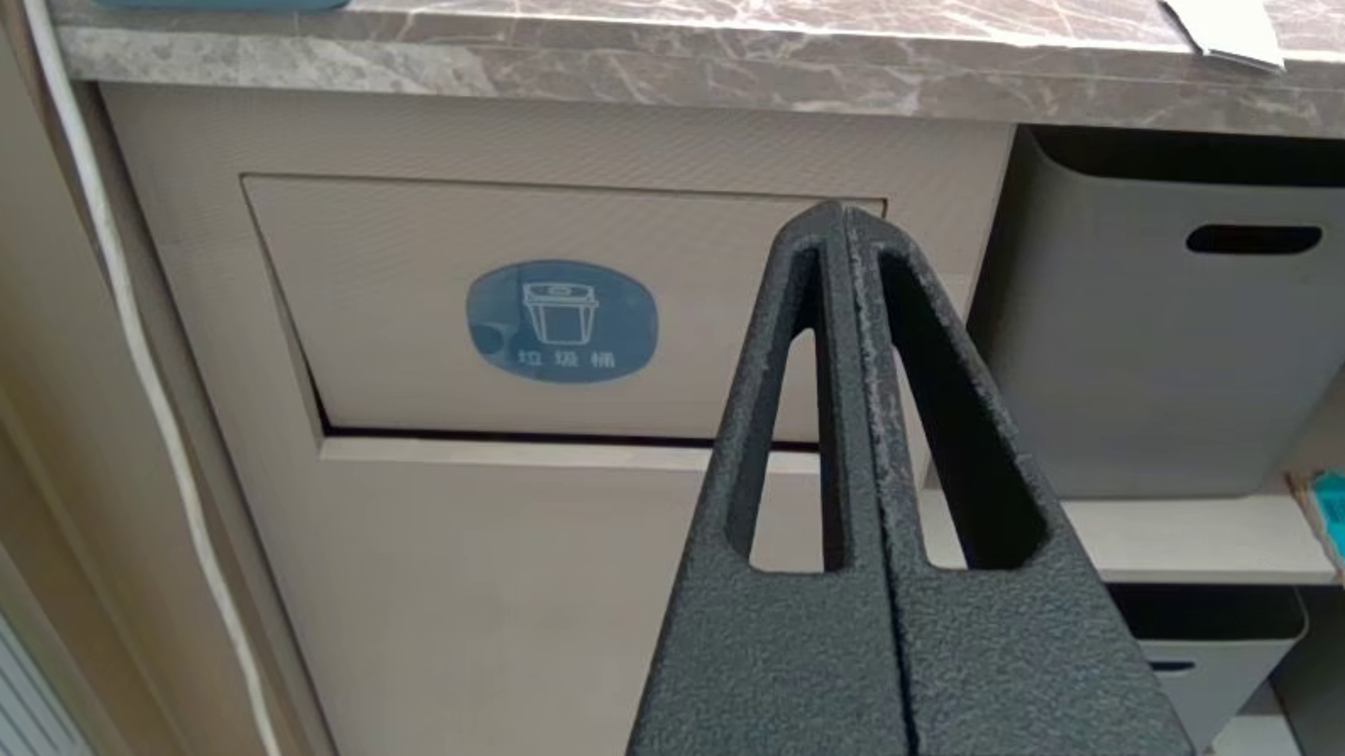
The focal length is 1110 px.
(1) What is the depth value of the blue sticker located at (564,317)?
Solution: From the viewpoint of this photo, the blue sticker located at (564,317) is 59.3 cm away.
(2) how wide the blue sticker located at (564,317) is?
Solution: The real-world width of the blue sticker located at (564,317) is close to 10.1 cm.
